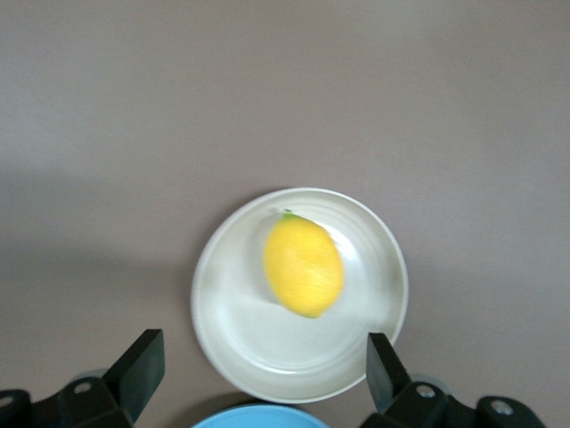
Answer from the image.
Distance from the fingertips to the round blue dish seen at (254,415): 17.2 centimeters.
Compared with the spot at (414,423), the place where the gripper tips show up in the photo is higher.
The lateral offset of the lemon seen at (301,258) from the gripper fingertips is 2.0 centimeters right.
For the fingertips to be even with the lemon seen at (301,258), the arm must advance 9.5 centimeters.
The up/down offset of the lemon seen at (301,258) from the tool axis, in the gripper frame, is 2.4 centimeters up.
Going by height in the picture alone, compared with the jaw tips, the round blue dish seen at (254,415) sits lower.
